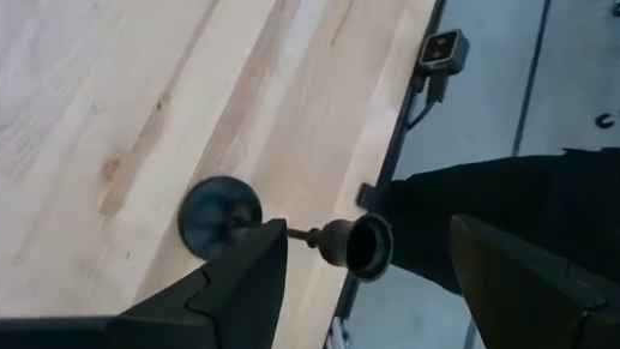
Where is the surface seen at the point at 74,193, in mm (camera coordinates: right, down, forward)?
(-153, 12, 261)

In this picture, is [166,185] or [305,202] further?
[305,202]

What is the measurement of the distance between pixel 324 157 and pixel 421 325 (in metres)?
1.516

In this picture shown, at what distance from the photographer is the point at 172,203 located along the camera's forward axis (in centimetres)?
29.7

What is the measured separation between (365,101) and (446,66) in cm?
10.9

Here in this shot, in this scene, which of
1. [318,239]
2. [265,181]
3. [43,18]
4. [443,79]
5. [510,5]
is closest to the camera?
[318,239]

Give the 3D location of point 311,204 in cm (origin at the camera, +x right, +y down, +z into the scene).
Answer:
(0.2, 2.8, 37.1)

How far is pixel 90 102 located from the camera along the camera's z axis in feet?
0.871

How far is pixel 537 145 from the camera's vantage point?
2.424 m

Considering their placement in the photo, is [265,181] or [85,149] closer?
[85,149]

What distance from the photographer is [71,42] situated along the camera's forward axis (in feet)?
0.849

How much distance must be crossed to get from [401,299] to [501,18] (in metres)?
1.712

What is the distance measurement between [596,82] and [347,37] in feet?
11.717

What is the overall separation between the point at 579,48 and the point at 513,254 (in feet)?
11.748

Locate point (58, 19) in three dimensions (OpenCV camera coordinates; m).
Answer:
(-0.162, -0.100, 0.254)

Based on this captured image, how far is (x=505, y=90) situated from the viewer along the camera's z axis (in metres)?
2.189

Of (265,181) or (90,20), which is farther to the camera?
(265,181)

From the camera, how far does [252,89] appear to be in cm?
33.4

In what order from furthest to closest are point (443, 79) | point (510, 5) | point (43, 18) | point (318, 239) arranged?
point (510, 5) → point (443, 79) → point (43, 18) → point (318, 239)

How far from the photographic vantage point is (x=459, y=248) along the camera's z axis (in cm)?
9.9

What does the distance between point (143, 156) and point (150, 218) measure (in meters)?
0.045

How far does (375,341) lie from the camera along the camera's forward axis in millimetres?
1507

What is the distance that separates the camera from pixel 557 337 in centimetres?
6.2
